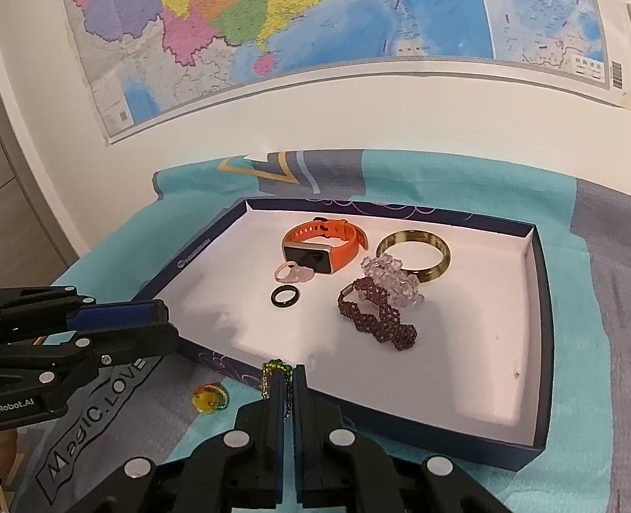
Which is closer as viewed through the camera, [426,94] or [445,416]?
[445,416]

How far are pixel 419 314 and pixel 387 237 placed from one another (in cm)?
8.3

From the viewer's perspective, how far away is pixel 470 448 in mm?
109

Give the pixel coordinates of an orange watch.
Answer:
[324, 243]

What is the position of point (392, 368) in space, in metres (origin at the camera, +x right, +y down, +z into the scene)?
(0.047, 0.064, 0.173)

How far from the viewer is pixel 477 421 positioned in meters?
0.134

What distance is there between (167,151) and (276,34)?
1.086ft

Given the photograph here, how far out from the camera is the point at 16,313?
0.113 m

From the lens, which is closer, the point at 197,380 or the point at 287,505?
the point at 287,505

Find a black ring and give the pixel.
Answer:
(284, 297)

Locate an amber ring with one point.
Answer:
(209,399)

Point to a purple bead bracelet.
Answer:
(378,317)

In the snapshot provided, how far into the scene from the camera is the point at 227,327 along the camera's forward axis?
227mm

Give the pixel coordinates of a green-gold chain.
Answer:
(276, 366)

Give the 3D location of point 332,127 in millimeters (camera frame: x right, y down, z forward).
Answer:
(25, -164, 376)

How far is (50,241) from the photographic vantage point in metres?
1.012

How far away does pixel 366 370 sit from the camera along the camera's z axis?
0.576 feet

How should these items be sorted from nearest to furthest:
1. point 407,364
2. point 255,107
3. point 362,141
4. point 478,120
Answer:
point 407,364 → point 478,120 → point 362,141 → point 255,107

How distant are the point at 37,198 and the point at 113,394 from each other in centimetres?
131.5

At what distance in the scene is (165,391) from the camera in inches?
7.37

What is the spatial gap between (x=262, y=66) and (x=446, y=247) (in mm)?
322

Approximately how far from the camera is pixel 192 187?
524 mm

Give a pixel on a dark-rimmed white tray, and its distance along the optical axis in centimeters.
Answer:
[540, 315], 16.0 centimeters
